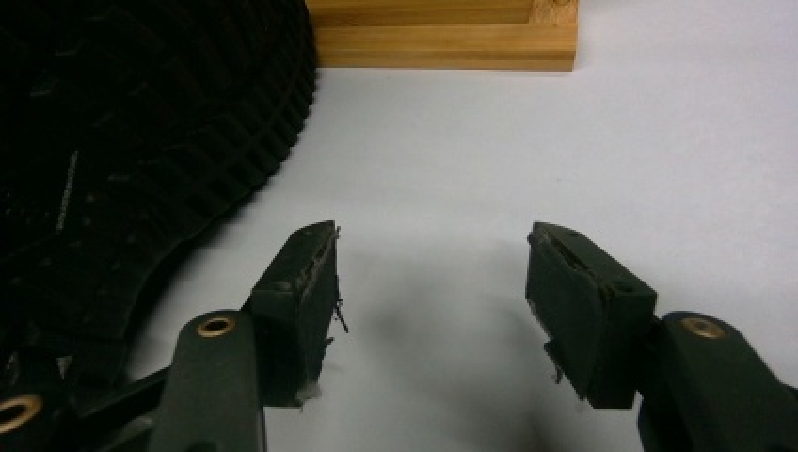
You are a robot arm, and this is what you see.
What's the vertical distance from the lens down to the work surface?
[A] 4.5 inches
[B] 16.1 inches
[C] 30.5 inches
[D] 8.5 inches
[A]
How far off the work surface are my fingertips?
0.6 inches
